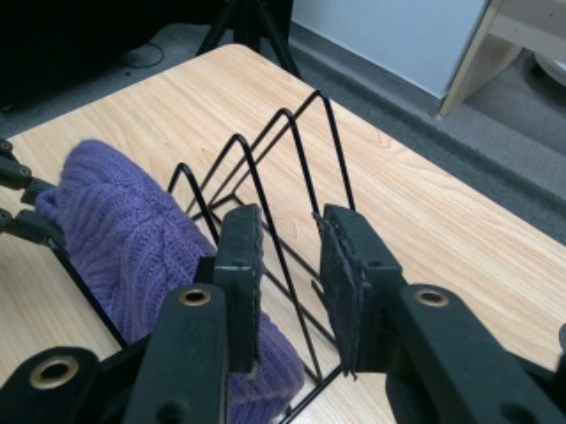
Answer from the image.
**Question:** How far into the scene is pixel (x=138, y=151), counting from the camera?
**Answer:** 42.5 cm.

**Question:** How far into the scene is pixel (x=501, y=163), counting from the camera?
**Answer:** 129.0 cm.

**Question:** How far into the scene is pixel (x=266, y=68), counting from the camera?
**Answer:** 53.8 cm.

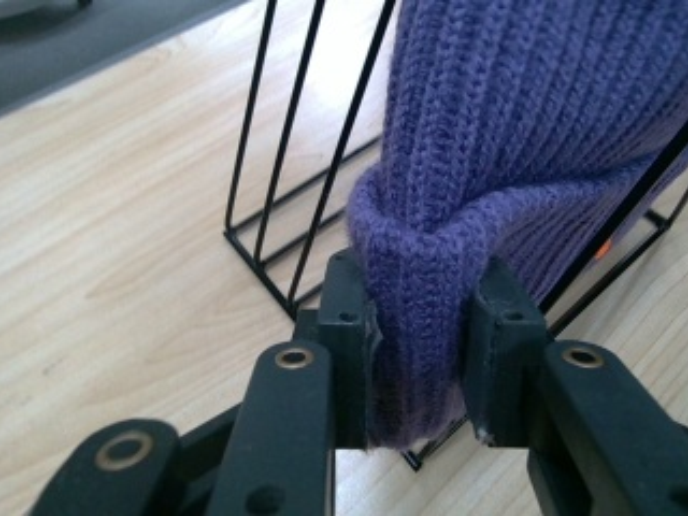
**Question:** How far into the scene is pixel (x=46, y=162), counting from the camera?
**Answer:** 31.4 cm.

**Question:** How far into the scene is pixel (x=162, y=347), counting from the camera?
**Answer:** 23.6 cm.

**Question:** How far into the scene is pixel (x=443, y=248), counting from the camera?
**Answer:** 8.2 cm.

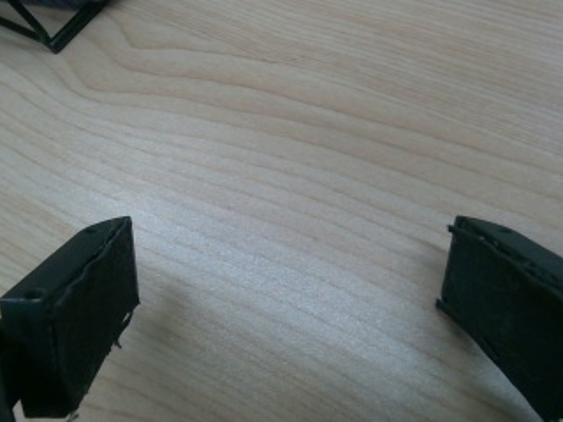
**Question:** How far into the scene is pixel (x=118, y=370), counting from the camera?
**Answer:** 10.0 cm.

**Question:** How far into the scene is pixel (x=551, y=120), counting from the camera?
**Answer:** 12.3 cm.

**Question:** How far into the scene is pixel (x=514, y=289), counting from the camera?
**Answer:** 6.9 cm.

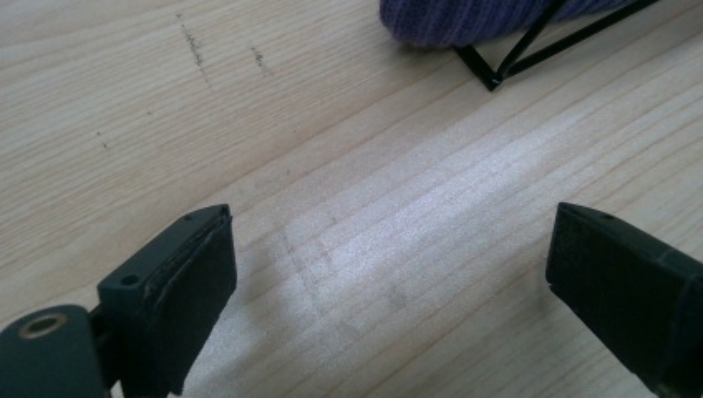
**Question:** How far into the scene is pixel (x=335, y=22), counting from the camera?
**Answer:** 14.3 cm.

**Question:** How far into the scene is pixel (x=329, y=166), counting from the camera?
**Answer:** 12.4 cm.

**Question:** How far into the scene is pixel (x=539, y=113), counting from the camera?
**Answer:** 12.7 cm.

